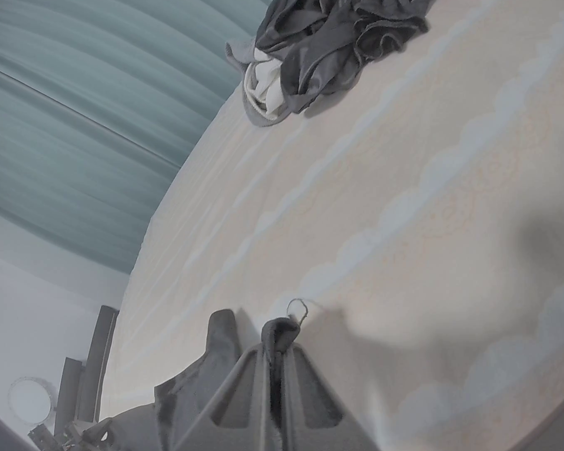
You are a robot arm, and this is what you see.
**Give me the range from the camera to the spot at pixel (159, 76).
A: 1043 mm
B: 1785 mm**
A

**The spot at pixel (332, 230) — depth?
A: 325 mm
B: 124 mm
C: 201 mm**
B

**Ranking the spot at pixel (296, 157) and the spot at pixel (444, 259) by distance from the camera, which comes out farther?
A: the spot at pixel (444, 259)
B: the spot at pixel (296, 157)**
B

